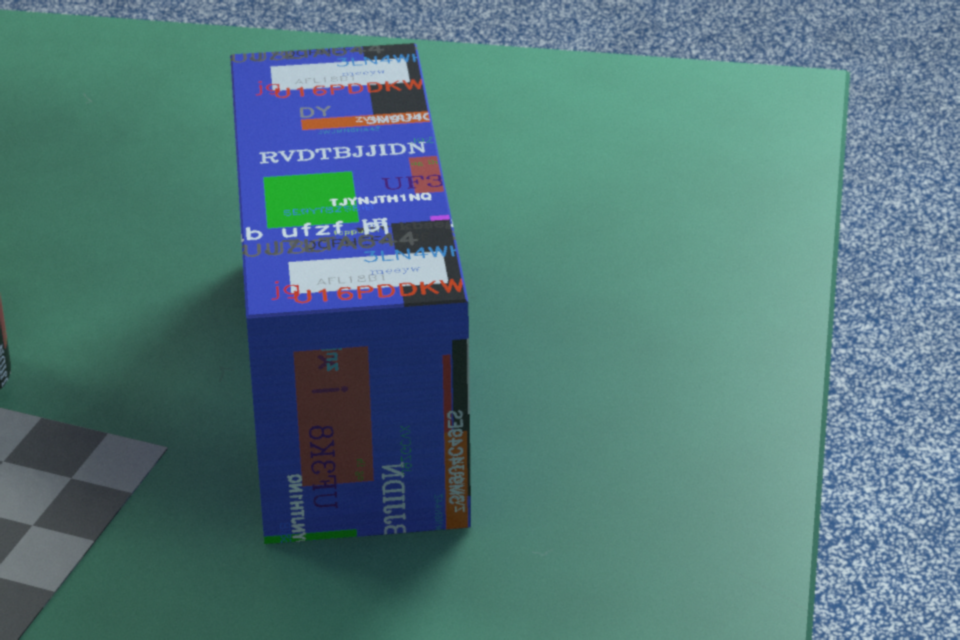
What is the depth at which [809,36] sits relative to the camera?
2424 mm

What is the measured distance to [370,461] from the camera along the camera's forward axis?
74.1cm

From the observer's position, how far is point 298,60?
0.836 m

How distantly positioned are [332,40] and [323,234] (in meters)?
0.318

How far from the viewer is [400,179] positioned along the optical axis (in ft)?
2.518

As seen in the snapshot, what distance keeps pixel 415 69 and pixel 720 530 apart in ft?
0.662

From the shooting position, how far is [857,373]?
1.934 meters

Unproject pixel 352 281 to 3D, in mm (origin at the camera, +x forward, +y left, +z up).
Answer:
(718, 40, 12)

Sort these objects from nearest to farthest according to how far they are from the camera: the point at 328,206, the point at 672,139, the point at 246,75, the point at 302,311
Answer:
the point at 302,311
the point at 328,206
the point at 246,75
the point at 672,139

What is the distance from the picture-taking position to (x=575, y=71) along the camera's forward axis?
3.335ft

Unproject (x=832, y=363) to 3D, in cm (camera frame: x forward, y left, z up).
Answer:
(194.6, -29.7, -3.7)

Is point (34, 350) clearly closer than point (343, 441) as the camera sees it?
No

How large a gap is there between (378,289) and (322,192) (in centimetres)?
6.1

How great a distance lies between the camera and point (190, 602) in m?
0.733

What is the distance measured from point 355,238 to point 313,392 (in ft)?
0.173

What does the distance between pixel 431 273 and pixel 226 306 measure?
168mm

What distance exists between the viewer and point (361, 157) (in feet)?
2.557

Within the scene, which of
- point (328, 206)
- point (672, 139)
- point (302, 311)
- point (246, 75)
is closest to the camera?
point (302, 311)

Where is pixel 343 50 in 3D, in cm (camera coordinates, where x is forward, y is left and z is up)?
(84.2, 5.0, 9.8)

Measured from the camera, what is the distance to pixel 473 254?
897 mm

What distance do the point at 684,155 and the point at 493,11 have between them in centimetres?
154.2

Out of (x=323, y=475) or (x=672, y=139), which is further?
(x=672, y=139)

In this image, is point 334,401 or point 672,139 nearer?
point 334,401
